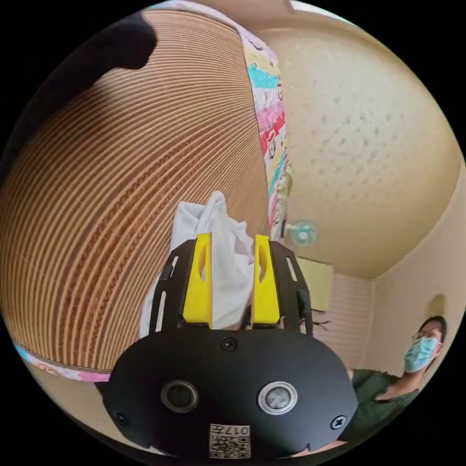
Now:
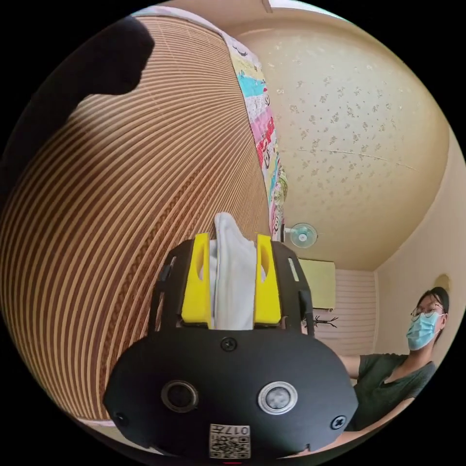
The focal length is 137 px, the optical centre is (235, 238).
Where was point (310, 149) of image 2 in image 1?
[319, 148]
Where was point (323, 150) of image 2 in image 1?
[332, 151]
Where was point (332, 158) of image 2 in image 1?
[340, 158]
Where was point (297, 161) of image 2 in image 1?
[305, 158]
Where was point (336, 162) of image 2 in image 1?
[344, 164]
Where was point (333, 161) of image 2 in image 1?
[341, 162]
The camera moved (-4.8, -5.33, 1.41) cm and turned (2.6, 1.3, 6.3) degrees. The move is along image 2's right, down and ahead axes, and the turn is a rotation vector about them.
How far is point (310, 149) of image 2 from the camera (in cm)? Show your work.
In image 1: (319, 148)
Lens distortion: too large to triangulate
Depth by eye ~ 118.0 cm
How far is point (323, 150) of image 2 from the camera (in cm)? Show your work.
In image 1: (332, 151)
Lens distortion: too large to triangulate
Depth by eye ~ 112.7 cm
